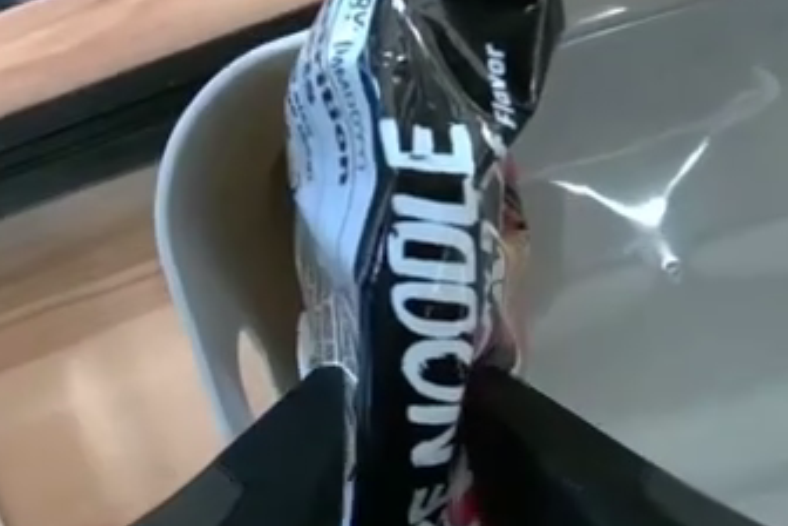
Straight-line distance, gripper fingertips to the silver-and-dark noodle packet at (411, 123)?
a) 0.061 m b) 0.030 m c) 0.042 m d) 0.021 m

c) 0.042 m

